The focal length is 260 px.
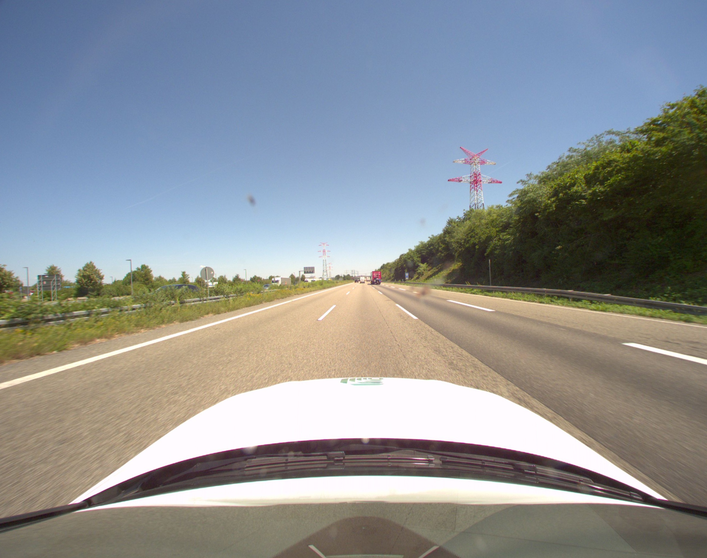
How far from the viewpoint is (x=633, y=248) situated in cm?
1417

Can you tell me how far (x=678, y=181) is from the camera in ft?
41.8

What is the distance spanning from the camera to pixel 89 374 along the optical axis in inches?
175

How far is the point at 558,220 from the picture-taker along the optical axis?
822 inches

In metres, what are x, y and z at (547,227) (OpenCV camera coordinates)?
(13.99, -3.64, 19.58)

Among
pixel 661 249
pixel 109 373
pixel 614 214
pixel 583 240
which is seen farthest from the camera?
pixel 583 240

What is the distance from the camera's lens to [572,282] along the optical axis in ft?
58.3

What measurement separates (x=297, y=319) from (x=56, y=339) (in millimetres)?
6261

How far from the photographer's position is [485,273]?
105 ft

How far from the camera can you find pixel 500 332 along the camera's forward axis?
7.27 m

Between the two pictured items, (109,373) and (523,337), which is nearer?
(109,373)

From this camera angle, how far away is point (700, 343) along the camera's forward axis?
18.2 ft

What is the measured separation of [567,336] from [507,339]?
150 cm

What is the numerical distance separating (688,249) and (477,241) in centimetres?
2084

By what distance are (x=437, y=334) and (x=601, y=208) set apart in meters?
17.2

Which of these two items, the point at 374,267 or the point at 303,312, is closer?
the point at 303,312

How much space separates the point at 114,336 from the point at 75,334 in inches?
40.1

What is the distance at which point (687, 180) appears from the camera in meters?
12.6

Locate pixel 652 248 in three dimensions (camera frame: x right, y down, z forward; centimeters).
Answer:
(1474, -141, 1324)

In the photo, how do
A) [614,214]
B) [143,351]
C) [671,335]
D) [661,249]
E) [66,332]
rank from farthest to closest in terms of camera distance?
[614,214] → [661,249] → [66,332] → [671,335] → [143,351]

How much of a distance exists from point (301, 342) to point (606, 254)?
744 inches

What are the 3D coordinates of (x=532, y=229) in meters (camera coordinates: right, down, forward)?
(14.96, -4.05, 22.82)

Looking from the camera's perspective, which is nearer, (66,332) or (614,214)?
(66,332)
